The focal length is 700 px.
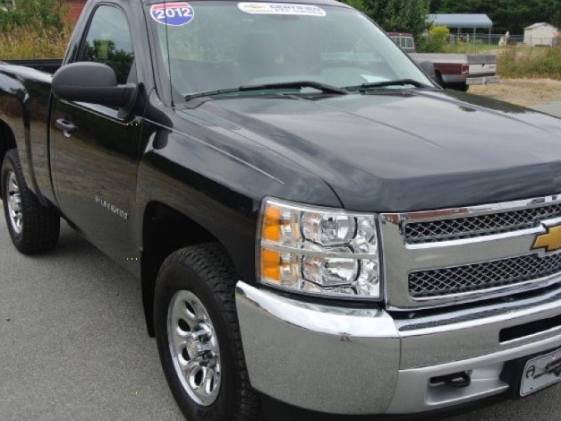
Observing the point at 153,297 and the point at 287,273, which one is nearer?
the point at 287,273

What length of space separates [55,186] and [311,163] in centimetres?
247

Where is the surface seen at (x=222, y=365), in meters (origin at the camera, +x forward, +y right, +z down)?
(2.70, -0.22, 0.59)

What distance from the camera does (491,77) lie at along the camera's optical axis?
2080cm

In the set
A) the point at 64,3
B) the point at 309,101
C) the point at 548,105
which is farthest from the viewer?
the point at 64,3

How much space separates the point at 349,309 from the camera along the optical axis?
2.37m

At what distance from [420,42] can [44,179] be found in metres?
24.7

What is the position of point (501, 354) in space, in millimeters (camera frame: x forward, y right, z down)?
(2462, 782, 508)

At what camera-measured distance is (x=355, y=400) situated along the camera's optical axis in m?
2.39

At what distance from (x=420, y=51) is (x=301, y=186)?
26222 mm

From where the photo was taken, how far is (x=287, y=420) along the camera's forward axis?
256cm

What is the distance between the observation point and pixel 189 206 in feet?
9.44

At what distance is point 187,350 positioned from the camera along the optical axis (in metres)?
3.13

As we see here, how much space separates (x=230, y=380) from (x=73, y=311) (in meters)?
2.10

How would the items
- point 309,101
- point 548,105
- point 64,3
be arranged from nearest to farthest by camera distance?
point 309,101 < point 548,105 < point 64,3

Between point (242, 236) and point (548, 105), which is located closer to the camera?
point (242, 236)

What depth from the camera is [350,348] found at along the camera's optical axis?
2286 mm

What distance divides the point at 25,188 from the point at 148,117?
7.60 ft

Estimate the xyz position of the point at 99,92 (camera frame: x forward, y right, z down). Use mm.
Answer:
(3385, -859, -560)

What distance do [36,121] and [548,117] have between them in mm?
3190

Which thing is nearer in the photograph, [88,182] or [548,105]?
[88,182]

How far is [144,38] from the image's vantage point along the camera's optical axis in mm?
3623

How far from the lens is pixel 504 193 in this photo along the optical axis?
97.3 inches
